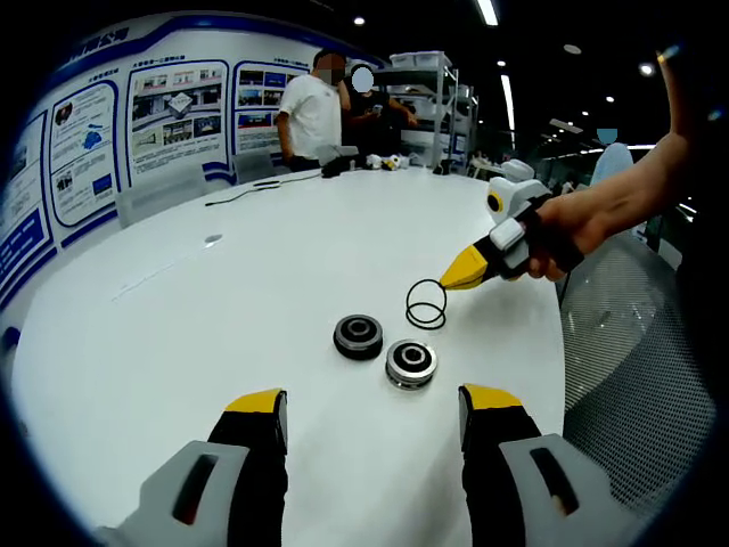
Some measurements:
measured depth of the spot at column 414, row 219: 53.3 centimetres.
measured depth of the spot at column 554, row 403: 15.0 centimetres.
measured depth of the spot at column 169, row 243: 40.5 centimetres.
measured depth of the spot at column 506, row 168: 24.1 centimetres.
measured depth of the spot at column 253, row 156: 192.9 centimetres.
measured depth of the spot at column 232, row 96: 144.2 centimetres.
